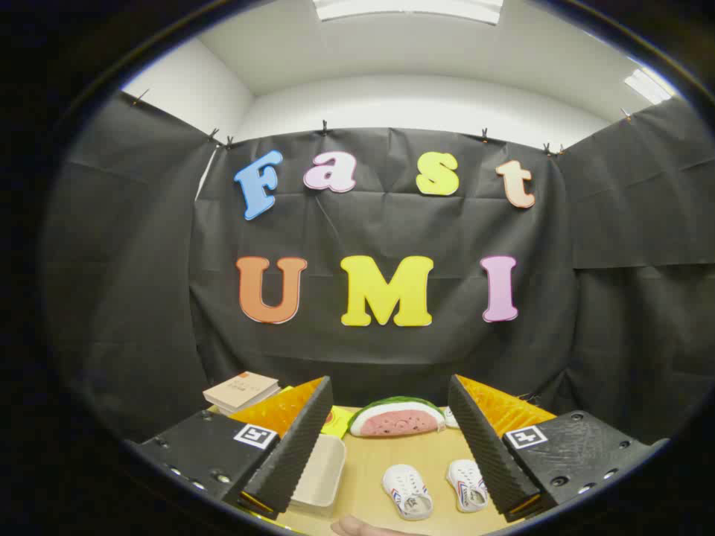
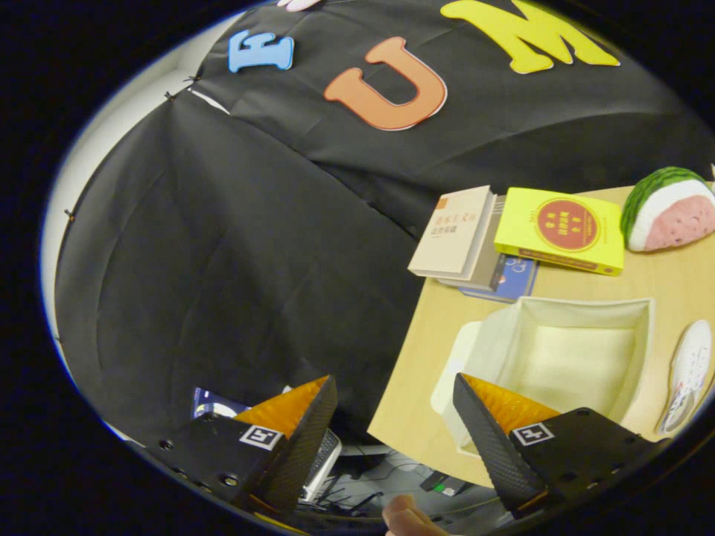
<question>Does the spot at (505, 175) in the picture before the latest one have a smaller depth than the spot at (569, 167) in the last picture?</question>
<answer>Nope.</answer>
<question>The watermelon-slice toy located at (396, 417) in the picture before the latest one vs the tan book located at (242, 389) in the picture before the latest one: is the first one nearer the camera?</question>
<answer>Yep.</answer>
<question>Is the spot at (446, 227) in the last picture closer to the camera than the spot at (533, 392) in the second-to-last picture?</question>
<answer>Yep.</answer>
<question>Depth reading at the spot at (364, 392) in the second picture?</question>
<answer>0.984 meters.</answer>
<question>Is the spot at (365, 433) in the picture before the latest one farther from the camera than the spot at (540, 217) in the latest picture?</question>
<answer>Yep.</answer>
